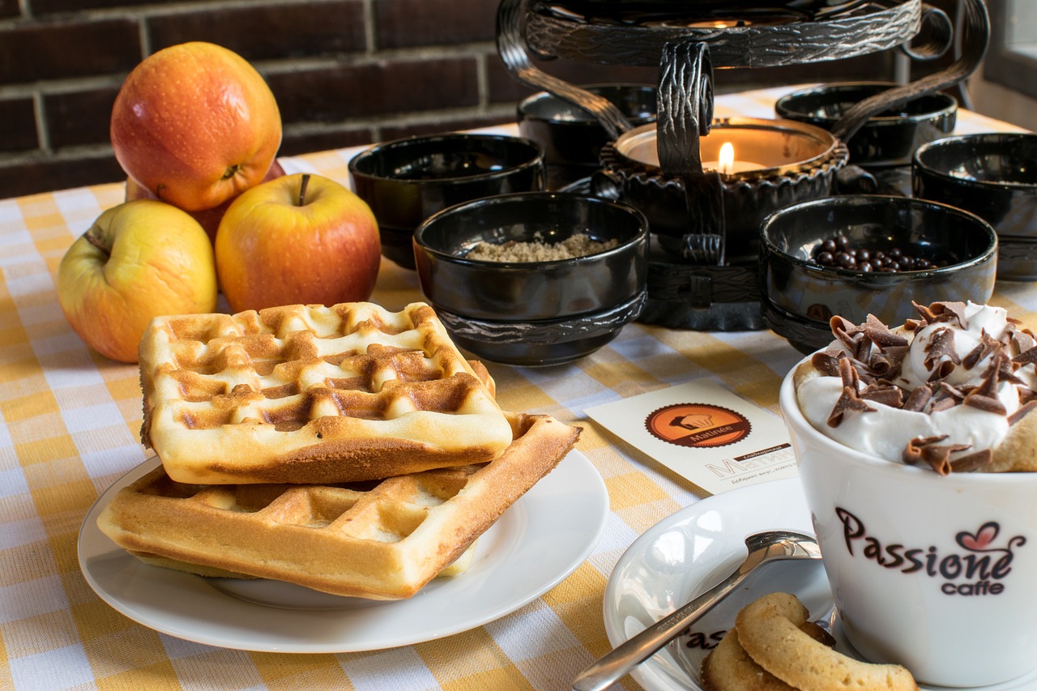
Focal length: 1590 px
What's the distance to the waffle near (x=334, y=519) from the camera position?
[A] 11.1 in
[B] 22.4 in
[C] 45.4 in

[B] 22.4 in

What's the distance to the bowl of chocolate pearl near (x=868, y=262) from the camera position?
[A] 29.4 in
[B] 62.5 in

[A] 29.4 in

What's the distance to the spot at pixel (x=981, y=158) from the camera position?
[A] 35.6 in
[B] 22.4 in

[A] 35.6 in

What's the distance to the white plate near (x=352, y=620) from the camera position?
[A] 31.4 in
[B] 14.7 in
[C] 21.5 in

[C] 21.5 in

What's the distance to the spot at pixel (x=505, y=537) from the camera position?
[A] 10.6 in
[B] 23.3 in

[B] 23.3 in

